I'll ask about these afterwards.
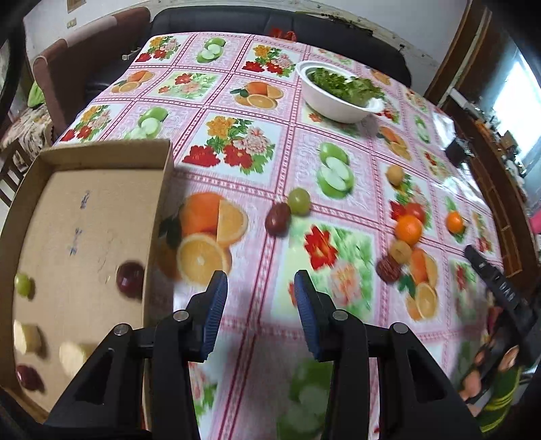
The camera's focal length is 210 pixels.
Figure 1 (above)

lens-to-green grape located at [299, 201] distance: 185 millimetres
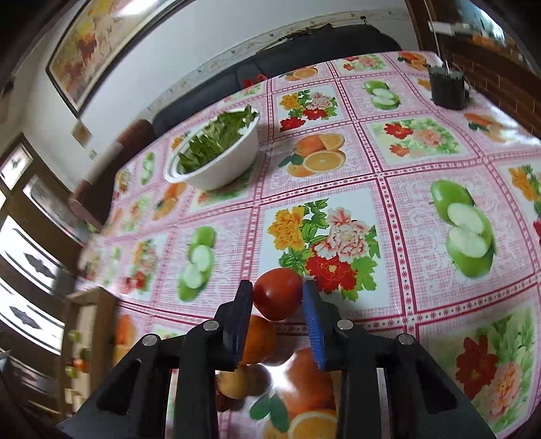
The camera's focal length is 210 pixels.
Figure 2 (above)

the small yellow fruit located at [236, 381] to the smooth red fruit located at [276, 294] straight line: 64 millimetres
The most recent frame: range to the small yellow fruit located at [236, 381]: 103 millimetres
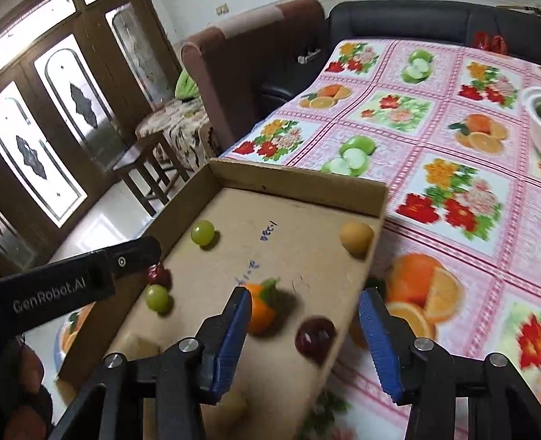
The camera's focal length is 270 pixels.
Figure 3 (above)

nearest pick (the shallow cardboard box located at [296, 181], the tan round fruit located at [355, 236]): the tan round fruit
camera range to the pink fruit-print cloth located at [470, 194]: 196 millimetres
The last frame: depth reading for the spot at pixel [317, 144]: 319 millimetres
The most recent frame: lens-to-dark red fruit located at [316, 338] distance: 147 millimetres
